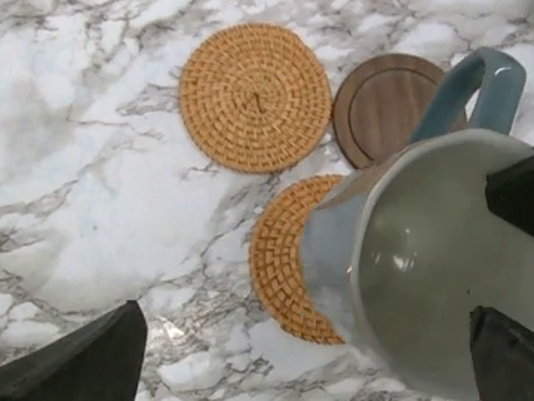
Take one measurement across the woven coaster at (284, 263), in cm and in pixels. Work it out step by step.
Physical size ≈ 9.6 cm
Opposite edges: (293, 184), (297, 335)
Size in the image = sqrt((297 - 293)^2 + (335 - 184)^2) = 151 px
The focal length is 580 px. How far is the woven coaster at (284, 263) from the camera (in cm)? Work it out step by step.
Depth = focal length * physical size / size in the image = 580 * 9.6 / 151 = 36.9 cm
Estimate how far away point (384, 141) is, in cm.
38.1
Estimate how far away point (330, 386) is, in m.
0.37
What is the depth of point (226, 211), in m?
0.37
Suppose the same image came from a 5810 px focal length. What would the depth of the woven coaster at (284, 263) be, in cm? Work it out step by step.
Depth = focal length * physical size / size in the image = 5810 * 9.6 / 151 = 369.4 cm
